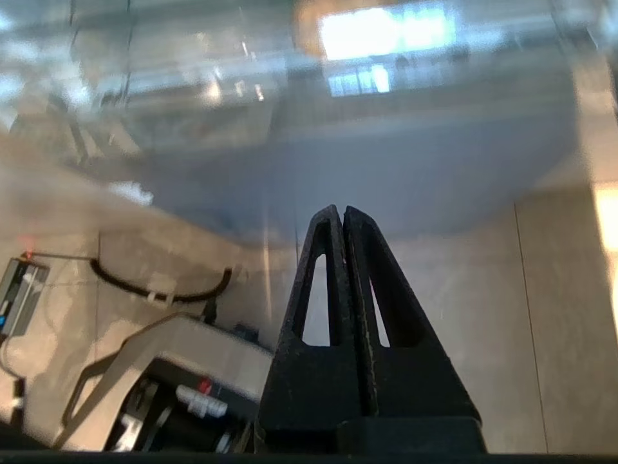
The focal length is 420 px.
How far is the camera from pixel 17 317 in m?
1.29

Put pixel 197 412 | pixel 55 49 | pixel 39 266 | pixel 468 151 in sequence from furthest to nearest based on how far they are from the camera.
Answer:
pixel 39 266, pixel 197 412, pixel 468 151, pixel 55 49

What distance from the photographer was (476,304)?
1064 millimetres

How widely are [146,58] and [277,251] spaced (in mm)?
832

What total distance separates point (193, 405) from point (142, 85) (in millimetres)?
767

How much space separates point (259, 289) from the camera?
120.0 centimetres

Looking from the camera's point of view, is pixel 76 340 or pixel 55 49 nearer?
pixel 55 49

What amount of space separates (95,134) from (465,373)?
0.97 m

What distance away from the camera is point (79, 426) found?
3.232 ft

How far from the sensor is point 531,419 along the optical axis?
39.55 inches

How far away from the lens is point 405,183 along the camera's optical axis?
0.66 metres

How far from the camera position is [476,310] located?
1.06m

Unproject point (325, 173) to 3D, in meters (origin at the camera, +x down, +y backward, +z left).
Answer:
(-0.081, -0.573, -0.022)

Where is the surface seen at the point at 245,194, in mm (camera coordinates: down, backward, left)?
(-57, -634, 97)

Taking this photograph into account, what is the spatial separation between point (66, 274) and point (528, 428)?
54.43 inches

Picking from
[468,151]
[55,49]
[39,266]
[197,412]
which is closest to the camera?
[55,49]

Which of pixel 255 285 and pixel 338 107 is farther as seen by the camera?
pixel 255 285

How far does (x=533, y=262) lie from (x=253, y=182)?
2.697ft

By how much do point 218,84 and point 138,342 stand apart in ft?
2.55

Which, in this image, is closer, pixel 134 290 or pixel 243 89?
pixel 243 89

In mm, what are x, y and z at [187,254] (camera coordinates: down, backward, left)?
(69, -1248, 365)

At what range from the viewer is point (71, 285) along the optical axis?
130.9 centimetres

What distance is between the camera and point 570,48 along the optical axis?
1.270ft
